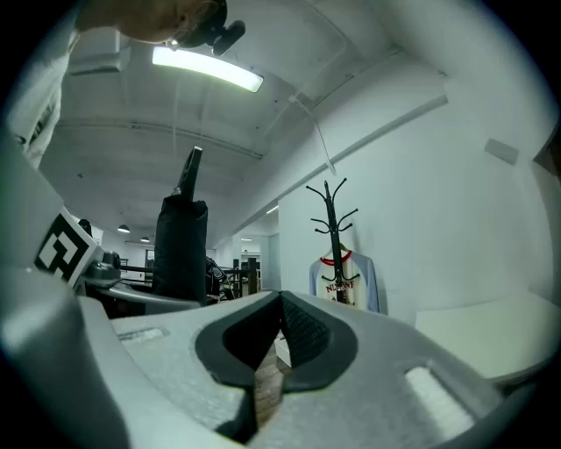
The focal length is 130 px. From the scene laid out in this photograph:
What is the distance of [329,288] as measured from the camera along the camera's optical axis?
86.2 cm

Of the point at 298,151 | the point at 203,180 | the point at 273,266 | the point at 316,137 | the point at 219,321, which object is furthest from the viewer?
the point at 273,266

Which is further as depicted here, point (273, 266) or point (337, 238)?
point (273, 266)

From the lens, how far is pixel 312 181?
1.579 metres

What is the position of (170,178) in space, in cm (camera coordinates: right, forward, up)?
(-342.8, 327.5, 138.7)

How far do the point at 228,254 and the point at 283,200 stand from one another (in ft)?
13.986

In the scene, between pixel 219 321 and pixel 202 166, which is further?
pixel 202 166

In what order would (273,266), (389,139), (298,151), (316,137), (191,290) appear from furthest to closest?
(273,266) → (298,151) → (316,137) → (389,139) → (191,290)

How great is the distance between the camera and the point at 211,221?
5.956m

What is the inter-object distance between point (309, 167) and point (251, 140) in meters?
1.673

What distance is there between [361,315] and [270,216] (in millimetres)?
4793

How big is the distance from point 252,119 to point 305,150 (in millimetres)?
1265

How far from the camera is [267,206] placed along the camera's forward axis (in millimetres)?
2449

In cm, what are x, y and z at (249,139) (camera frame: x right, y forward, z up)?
(-66.0, 243.3, 172.4)

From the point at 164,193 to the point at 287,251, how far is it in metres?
5.094

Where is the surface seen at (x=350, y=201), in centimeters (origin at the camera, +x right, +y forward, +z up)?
(63.1, 112.6, 20.2)

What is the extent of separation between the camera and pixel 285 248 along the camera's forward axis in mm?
1847

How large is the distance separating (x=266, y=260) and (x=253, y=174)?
357.3cm

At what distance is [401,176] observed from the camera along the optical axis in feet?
2.513

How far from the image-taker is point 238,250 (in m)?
5.149

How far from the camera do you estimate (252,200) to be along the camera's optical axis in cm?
299.2

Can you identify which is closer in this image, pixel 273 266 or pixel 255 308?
pixel 255 308

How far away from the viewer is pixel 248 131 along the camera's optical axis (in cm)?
225.0
